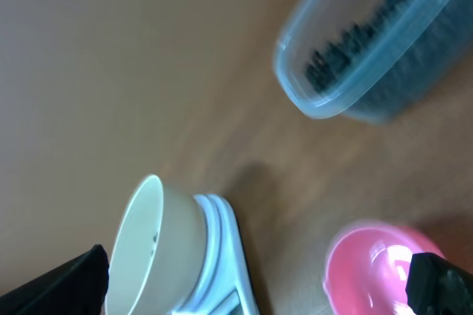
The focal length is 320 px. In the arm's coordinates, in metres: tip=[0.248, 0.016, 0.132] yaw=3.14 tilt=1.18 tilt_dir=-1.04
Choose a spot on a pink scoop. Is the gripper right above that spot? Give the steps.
Pink scoop: at (375, 248)
Where the gripper would land: (470, 292)
Gap right in the picture ≈ -0.043 m
Gap up in the picture ≈ 0.028 m
Picture right, in the arm's axes = (cos(yaw), sin(yaw)) = (cos(3.14), sin(3.14)) = (-1.000, 0.002)
Picture up, in the arm's axes = (-sin(yaw), cos(yaw)) = (-0.002, -1.000)
Move = gap right * picture right + gap up * picture up = -0.043 * (-1.000, 0.002) + 0.028 * (-0.002, -1.000) = (0.043, -0.028) m
New position = tip + move = (0.248, 0.016) + (0.043, -0.028) = (0.291, -0.012) m
Distance to move = sqrt(0.043^2 + (-0.028)^2) = 0.051 m
Lined up (within 0.02 m)? 0.051 >= 0.02, so no
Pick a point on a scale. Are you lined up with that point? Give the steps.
Scale: at (221, 298)
Where the gripper would land: (470, 292)
Gap right in the picture ≈ -0.224 m
Gap up in the picture ≈ 0.006 m
Picture right, in the arm's axes = (cos(yaw), sin(yaw)) = (cos(3.14), sin(3.14)) = (-1.000, 0.002)
Picture up, in the arm's axes = (-sin(yaw), cos(yaw)) = (-0.002, -1.000)
Move = gap right * picture right + gap up * picture up = -0.224 * (-1.000, 0.002) + 0.006 * (-0.002, -1.000) = (0.224, -0.006) m
New position = tip + move = (0.248, 0.016) + (0.224, -0.006) = (0.472, 0.010) m
Distance to move = sqrt(0.224^2 + (-0.006)^2) = 0.224 m
Lined up (within 0.02 m)? 0.224 >= 0.02, so no
